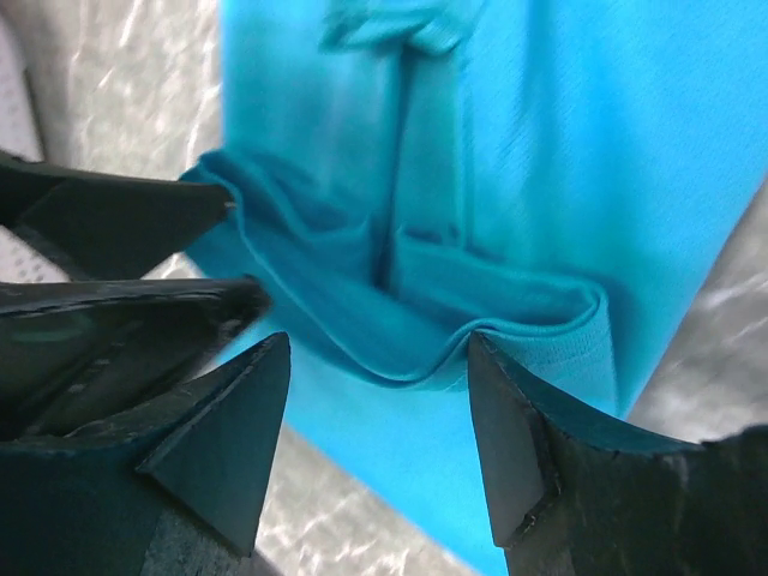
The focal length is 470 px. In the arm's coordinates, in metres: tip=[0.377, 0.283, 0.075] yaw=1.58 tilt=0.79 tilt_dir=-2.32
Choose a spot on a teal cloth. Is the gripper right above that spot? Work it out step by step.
Teal cloth: pixel (529, 173)
Where the gripper would land: (438, 307)
Offset right in the picture ≈ 0.029 m
Offset up in the picture ≈ 0.051 m
Picture right, in the arm's axes = (cos(yaw), sin(yaw)) = (cos(1.58), sin(1.58)) = (-0.009, 1.000)
Picture up, in the arm's axes = (-sin(yaw), cos(yaw)) = (-1.000, -0.009)
Move = offset right × picture right + offset up × picture up = 0.029 × (-0.009, 1.000) + 0.051 × (-1.000, -0.009) = (-0.051, 0.029) m
Goal = tip + move = (0.377, 0.283) + (-0.051, 0.029) = (0.326, 0.312) m
Distance to move = √((-0.051)² + 0.029²) = 0.059 m
Lined up (within 0.02 m)? 0.059 ≥ 0.02, so no
